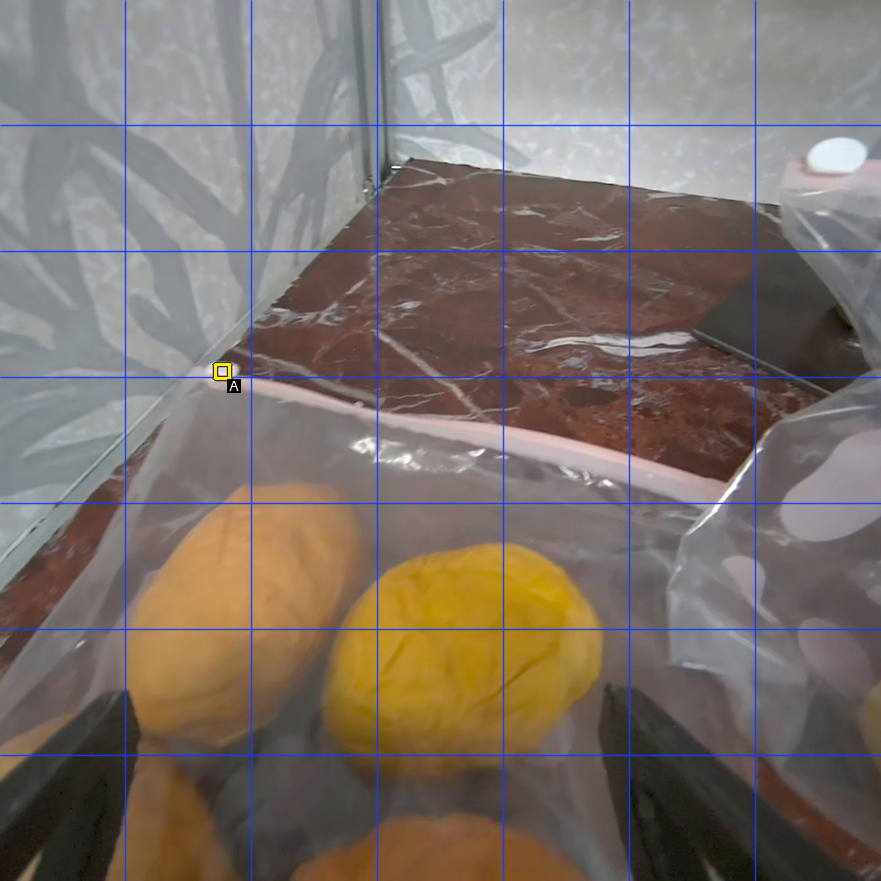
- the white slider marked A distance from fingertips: 19.9 centimeters
